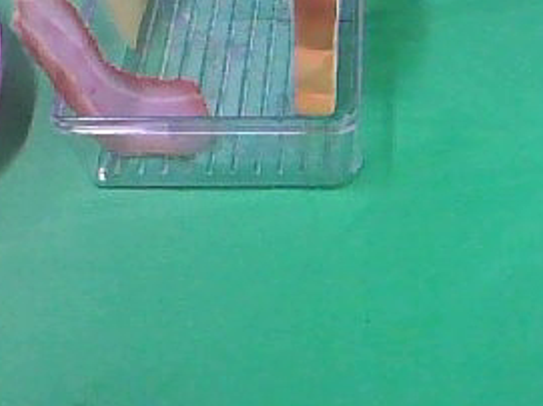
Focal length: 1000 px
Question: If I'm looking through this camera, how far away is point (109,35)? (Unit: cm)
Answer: Relative to the camera, point (109,35) sits at a depth of 51.5 centimeters.

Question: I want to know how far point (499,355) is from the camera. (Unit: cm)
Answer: The camera is separated from point (499,355) by 39.8 centimeters.

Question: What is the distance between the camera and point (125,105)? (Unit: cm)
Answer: The estimated depth of point (125,105) from the camera is 48.4 centimeters.

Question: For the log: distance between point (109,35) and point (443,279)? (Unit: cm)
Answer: The segment joining point (109,35) and point (443,279) has a length of 21.3 centimeters.

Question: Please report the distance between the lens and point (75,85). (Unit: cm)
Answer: Point (75,85) sits 45.9 centimeters from the camera.

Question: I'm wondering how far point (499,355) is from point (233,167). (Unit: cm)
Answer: Taking depth into account, point (233,167) and point (499,355) are 15.3 centimeters apart.

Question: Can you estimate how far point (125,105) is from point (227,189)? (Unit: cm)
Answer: The estimated distance from point (125,105) to point (227,189) is 6.4 centimeters.

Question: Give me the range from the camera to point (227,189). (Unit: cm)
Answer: Seen from the camera, point (227,189) lies at a depth of 47.0 centimeters.

